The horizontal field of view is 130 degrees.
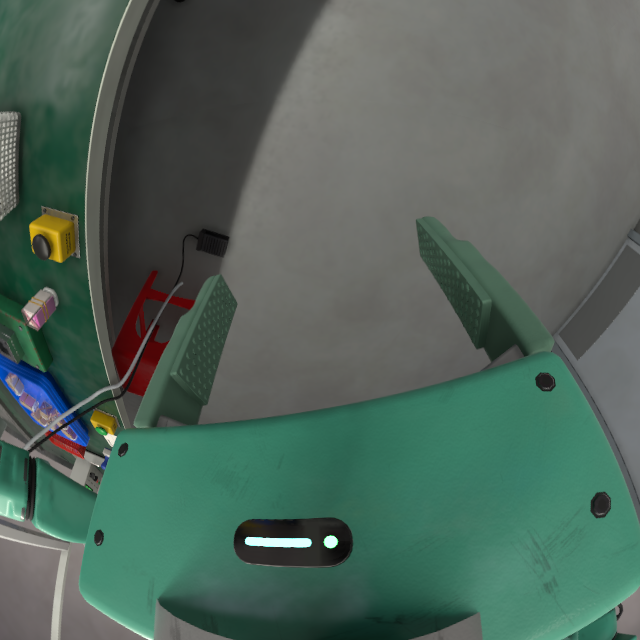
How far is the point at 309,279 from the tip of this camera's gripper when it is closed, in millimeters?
1058

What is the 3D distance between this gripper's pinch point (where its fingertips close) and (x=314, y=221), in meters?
0.945

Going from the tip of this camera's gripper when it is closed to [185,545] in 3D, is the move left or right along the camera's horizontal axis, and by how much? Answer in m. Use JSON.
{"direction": "left", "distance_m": 0.023}

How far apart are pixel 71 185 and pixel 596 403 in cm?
215.6

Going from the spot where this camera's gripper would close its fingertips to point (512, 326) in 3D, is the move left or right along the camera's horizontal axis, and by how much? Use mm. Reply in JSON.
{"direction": "right", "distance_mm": 52}

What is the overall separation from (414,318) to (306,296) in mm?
545

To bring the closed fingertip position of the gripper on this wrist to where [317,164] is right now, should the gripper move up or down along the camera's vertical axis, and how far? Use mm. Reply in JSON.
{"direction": "up", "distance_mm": 513}

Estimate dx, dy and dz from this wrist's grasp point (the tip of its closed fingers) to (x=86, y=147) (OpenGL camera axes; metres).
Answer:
(-0.257, 0.161, -0.049)

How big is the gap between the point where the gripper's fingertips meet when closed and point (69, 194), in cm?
33.8

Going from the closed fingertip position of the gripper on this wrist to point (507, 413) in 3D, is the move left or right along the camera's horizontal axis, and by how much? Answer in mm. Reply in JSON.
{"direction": "right", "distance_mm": 31}

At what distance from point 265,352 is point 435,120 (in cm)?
132.6

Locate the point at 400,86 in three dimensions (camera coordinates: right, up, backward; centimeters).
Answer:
(27.0, 78.2, -68.9)

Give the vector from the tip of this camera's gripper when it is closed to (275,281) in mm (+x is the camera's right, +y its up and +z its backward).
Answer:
(-191, 136, -1049)

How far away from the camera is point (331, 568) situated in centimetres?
2.8

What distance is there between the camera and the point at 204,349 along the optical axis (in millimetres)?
115

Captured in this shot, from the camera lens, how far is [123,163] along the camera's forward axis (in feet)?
2.622

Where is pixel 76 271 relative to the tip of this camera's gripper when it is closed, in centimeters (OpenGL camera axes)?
(-34.6, 3.9, -14.8)

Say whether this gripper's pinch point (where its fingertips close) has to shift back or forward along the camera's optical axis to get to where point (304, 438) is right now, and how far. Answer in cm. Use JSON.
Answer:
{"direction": "back", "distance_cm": 9.7}

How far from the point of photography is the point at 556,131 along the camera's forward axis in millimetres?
695

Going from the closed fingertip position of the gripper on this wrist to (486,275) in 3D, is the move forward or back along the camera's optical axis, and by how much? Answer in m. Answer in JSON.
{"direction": "back", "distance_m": 0.062}
